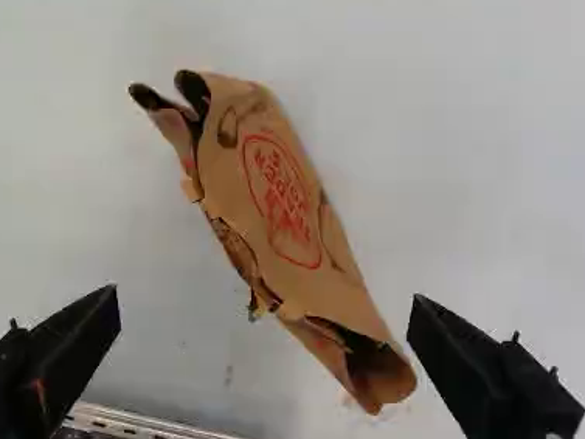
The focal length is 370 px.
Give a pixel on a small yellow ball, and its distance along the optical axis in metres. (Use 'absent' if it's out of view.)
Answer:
absent
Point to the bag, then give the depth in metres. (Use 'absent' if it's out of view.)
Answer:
x=287, y=221, 0.46 m
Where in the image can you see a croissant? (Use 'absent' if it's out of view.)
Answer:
absent
